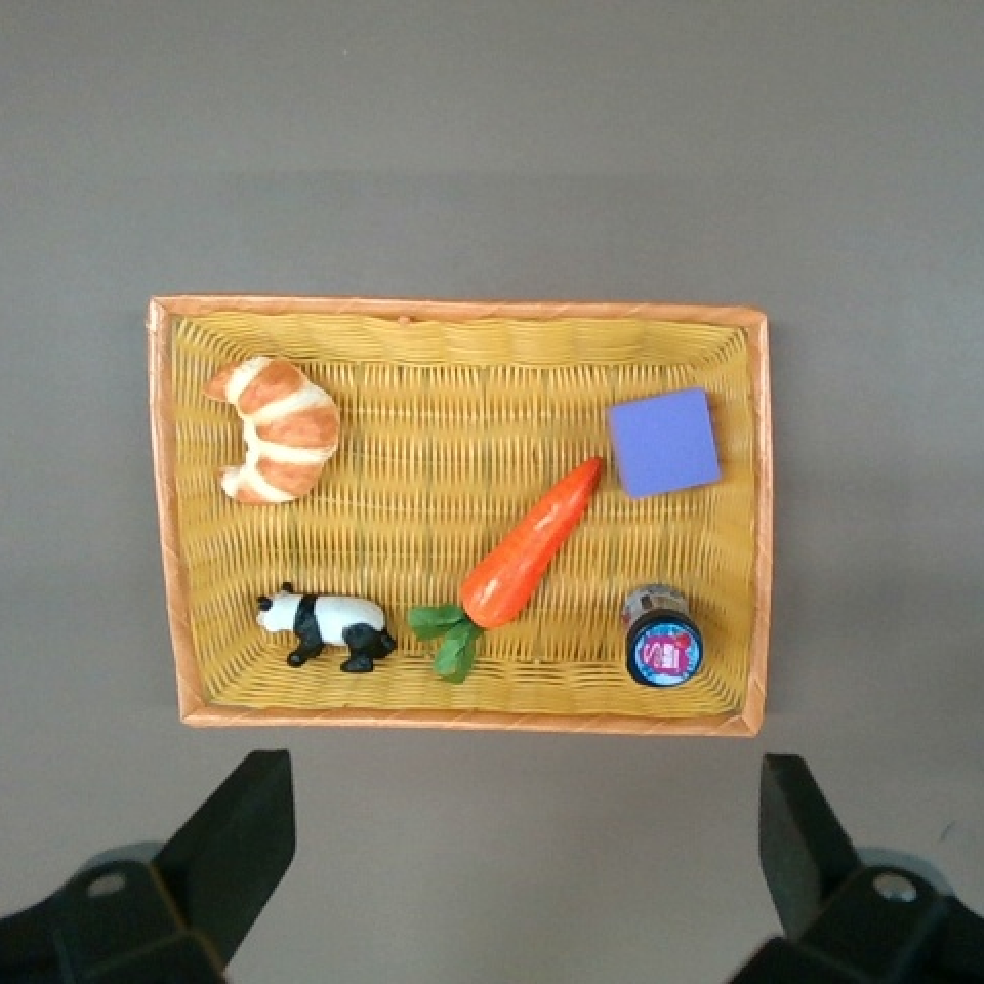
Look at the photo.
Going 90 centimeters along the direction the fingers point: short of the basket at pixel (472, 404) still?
No.

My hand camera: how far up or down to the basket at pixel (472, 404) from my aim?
Up: 9.5 centimeters.

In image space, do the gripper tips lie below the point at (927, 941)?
No.

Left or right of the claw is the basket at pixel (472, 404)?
Left.

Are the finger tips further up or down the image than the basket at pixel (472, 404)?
Down.

